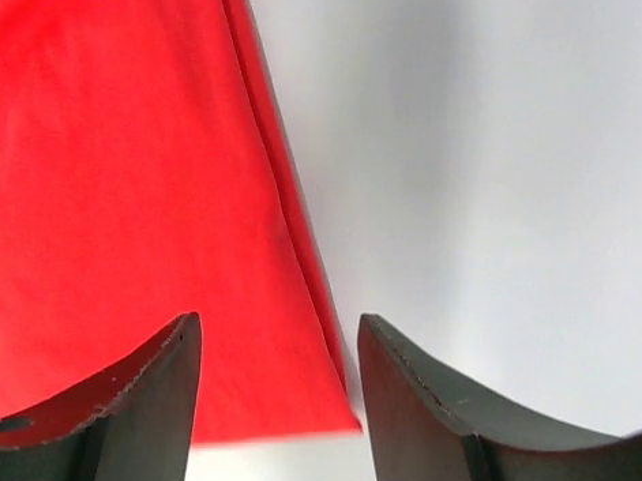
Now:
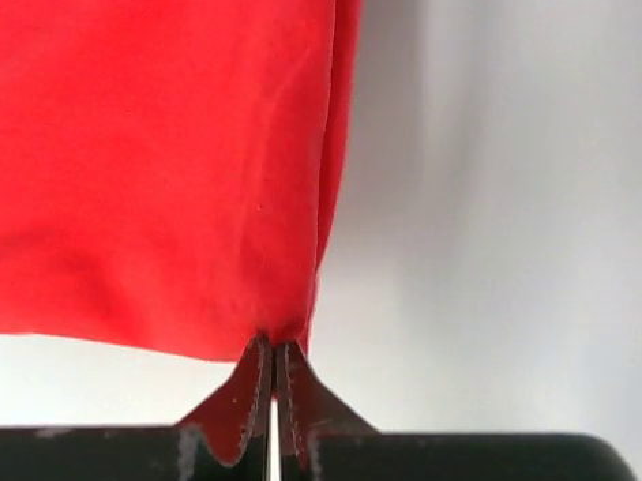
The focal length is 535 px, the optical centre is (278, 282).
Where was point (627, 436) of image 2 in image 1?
out of view
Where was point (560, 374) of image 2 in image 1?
out of view
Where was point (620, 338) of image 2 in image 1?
out of view
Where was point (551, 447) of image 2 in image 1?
on the gripper
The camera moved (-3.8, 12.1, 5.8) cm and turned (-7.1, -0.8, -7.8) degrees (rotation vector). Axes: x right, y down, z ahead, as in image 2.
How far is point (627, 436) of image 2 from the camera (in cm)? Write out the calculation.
Match in image 1: out of view, so can't triangulate
Depth ~ 21.0 cm
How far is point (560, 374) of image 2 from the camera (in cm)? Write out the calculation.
Match in image 1: out of view, so can't triangulate
Depth ~ 21.1 cm
